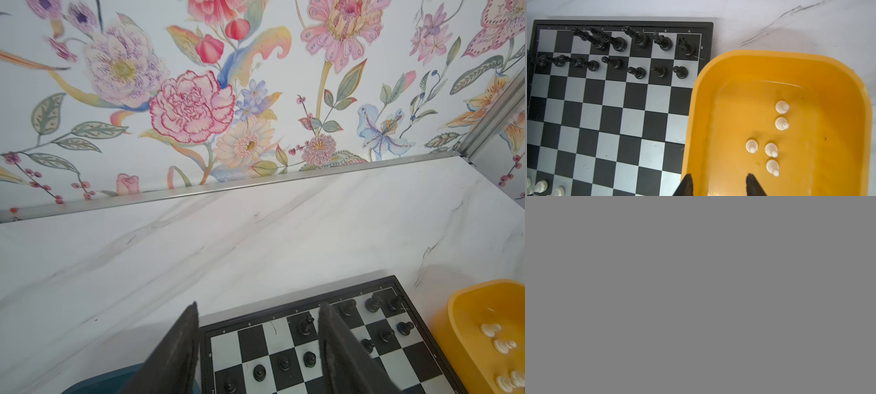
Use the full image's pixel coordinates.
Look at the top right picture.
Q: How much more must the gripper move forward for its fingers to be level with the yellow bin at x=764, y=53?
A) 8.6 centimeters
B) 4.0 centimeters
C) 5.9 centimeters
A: A)
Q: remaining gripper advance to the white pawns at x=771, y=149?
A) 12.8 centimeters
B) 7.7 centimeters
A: B)
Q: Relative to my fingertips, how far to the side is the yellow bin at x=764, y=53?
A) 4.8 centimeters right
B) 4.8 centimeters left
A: A)
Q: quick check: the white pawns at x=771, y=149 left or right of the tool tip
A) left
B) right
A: B)
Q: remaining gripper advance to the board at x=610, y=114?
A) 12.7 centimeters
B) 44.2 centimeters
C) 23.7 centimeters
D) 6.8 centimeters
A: A)
